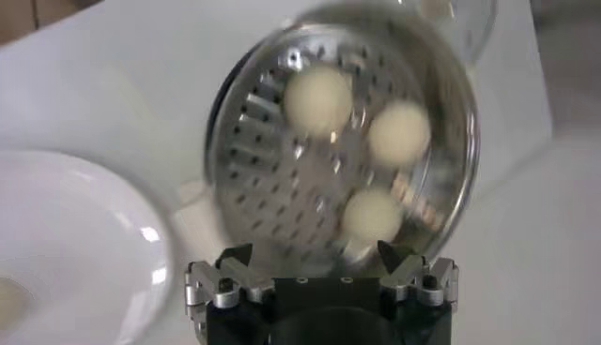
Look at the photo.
closer one (the surface at (x=112, y=52), the surface at (x=249, y=118)) = surface at (x=249, y=118)
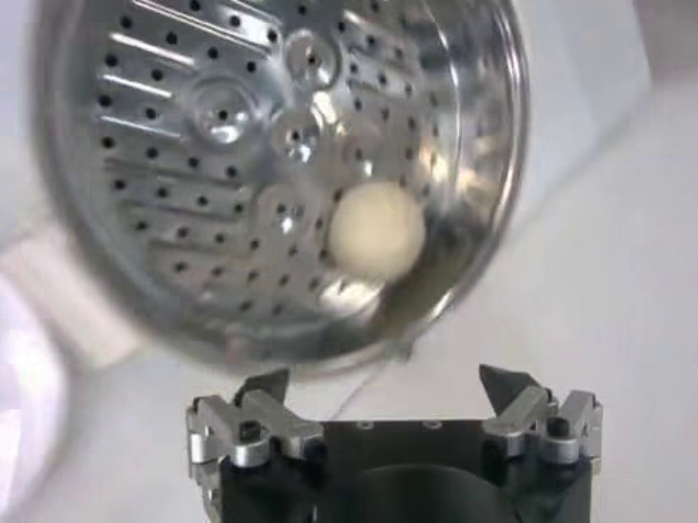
closer one (the surface at (x=43, y=381), the surface at (x=624, y=73)) = surface at (x=43, y=381)
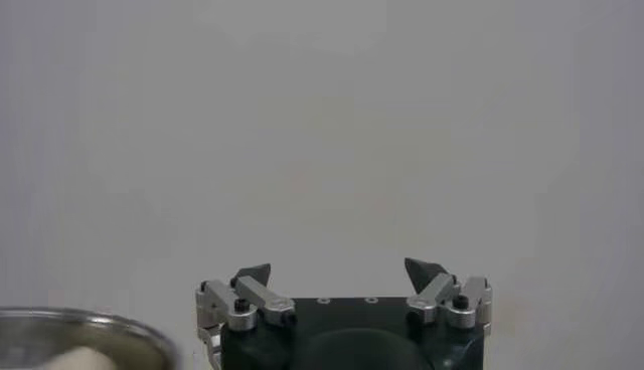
closer one (the surface at (x=175, y=300), the surface at (x=604, y=250)) = surface at (x=175, y=300)
